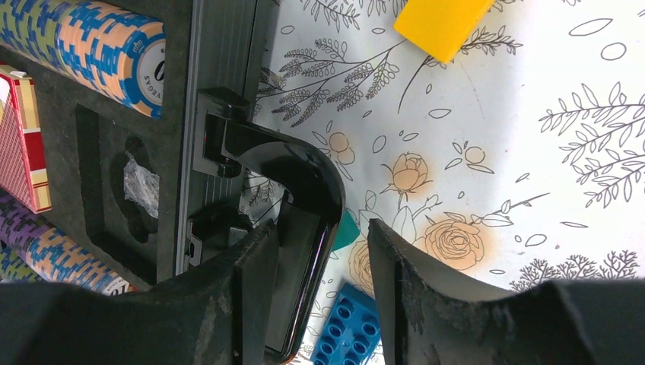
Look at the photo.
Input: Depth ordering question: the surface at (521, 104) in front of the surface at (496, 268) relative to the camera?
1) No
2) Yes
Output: 2)
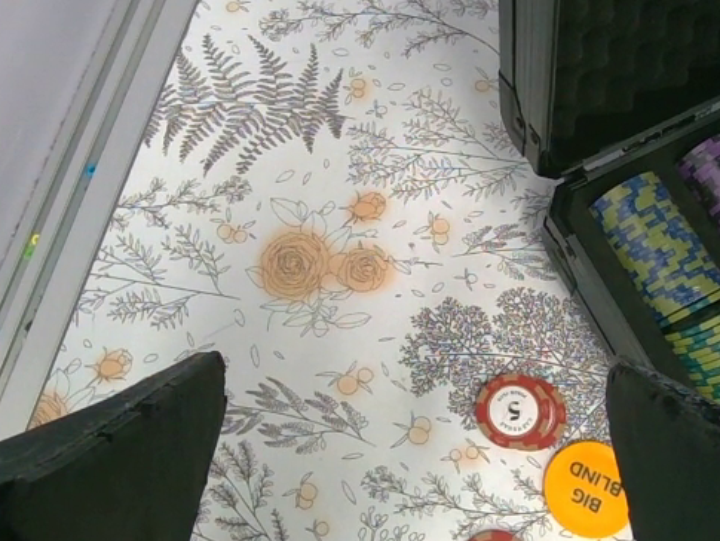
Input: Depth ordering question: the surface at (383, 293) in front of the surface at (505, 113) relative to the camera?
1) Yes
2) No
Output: 2)
